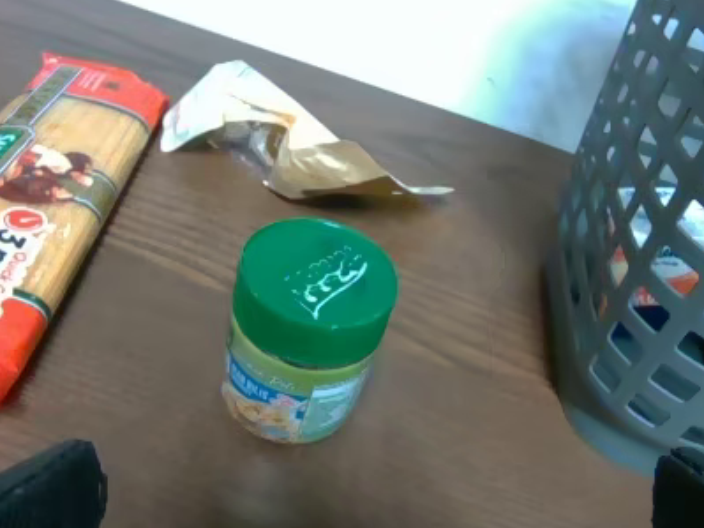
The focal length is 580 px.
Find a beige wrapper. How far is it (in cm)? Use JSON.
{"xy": [235, 113], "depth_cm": 40.7}
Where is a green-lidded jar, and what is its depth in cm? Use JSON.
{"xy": [316, 279], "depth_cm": 22.8}
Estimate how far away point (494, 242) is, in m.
0.440
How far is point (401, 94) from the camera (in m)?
0.609
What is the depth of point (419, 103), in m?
0.601
